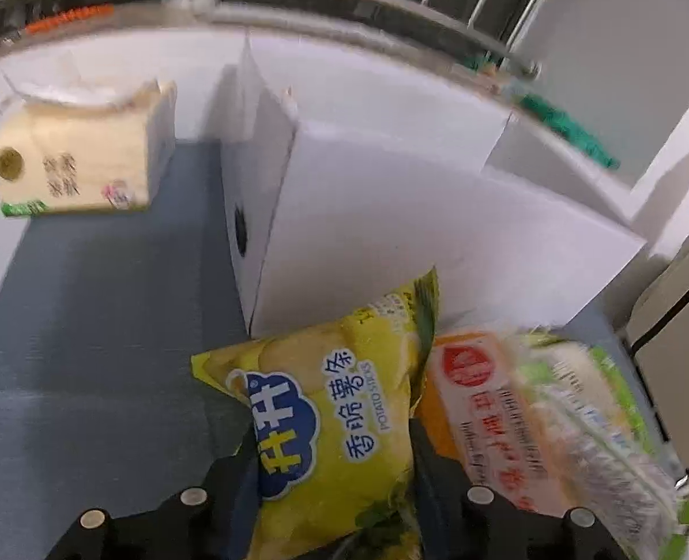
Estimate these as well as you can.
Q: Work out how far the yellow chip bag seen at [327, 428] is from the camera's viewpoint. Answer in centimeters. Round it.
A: 10 cm
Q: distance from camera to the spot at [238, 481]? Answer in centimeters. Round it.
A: 8 cm
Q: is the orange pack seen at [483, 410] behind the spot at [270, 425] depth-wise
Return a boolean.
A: true
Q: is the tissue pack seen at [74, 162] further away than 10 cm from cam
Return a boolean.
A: true
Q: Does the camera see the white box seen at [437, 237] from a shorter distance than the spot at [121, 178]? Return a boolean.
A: true
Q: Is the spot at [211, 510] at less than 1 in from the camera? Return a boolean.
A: false
